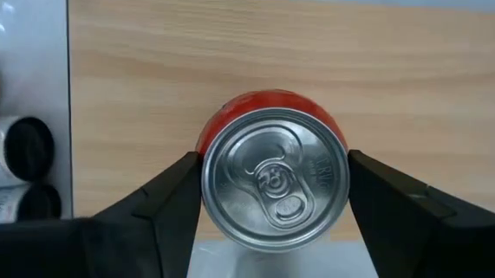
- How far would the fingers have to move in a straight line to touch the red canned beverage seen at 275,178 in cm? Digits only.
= 0.9
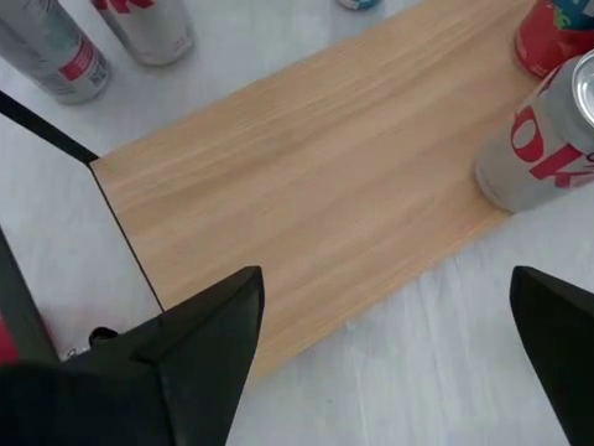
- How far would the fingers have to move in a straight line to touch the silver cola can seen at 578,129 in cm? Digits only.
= 15.3
